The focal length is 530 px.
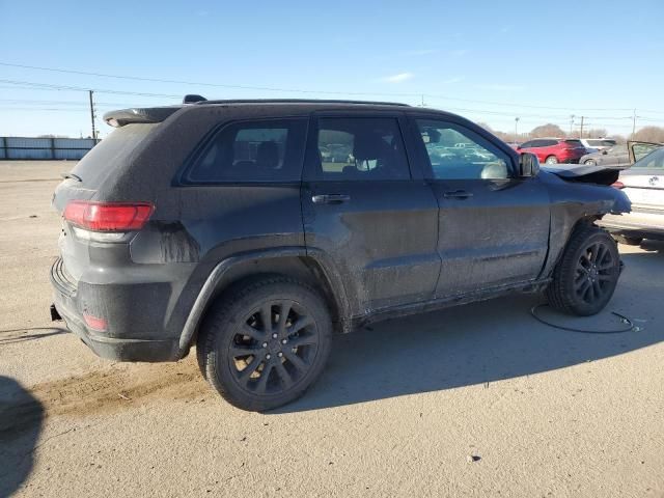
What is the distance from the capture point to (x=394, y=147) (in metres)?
3.77

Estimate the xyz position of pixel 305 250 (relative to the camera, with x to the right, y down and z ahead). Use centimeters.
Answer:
(-16, 1, 321)

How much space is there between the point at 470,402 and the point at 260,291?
1.51m

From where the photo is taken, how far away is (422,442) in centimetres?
292

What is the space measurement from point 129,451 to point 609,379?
3128mm

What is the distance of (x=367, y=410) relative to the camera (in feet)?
10.7

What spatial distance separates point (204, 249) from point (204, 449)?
3.54 feet

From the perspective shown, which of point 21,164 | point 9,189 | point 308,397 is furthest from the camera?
point 21,164

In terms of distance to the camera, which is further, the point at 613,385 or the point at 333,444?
the point at 613,385

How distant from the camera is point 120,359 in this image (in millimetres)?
2938

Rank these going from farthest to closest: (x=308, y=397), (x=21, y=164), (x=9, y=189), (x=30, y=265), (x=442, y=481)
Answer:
1. (x=21, y=164)
2. (x=9, y=189)
3. (x=30, y=265)
4. (x=308, y=397)
5. (x=442, y=481)

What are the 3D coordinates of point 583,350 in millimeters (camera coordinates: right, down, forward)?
(1977, 795, 4152)

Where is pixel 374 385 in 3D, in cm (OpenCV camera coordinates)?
(28, 92, 358)

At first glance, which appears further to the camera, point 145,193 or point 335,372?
point 335,372

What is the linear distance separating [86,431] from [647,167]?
7.64 m

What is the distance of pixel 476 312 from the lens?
5012 mm

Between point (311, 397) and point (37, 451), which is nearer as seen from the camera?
point (37, 451)

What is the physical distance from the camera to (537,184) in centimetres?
443

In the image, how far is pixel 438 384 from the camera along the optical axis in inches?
142

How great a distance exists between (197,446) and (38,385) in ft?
4.45

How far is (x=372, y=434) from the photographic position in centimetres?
300

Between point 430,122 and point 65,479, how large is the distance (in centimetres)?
323

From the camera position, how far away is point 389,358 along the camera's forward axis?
4016 millimetres
